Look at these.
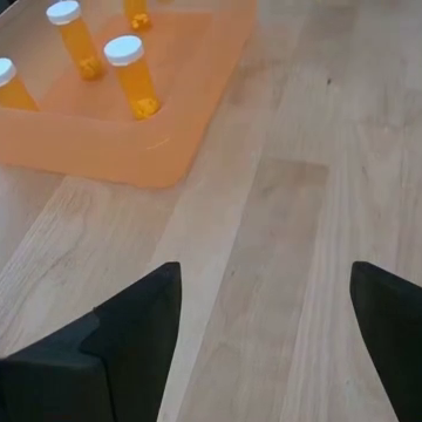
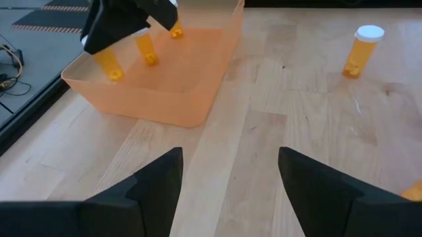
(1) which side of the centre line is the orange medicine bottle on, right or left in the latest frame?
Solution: right
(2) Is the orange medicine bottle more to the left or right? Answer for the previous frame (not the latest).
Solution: left
